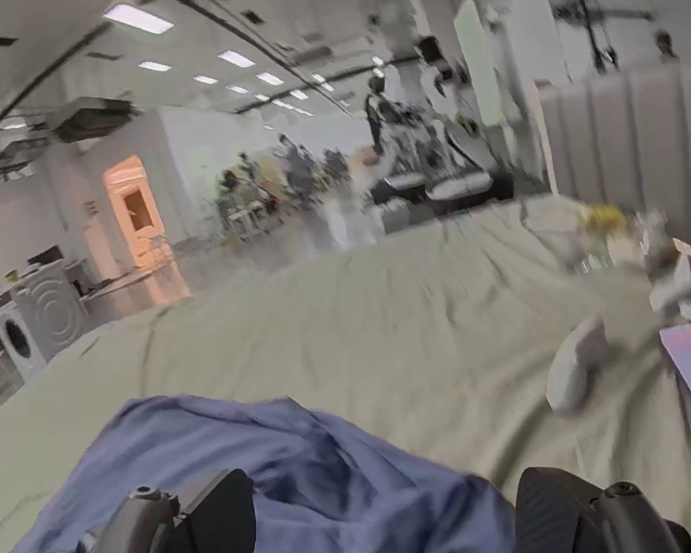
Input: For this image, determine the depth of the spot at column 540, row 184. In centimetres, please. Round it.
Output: roughly 334 centimetres
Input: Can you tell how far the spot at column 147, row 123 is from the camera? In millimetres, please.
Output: roughly 6503 millimetres
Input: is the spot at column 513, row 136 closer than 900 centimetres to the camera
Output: yes
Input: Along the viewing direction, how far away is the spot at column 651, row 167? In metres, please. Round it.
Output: roughly 0.56 metres
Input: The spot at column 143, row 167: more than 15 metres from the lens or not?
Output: no
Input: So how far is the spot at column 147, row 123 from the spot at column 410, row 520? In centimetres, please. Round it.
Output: roughly 814 centimetres
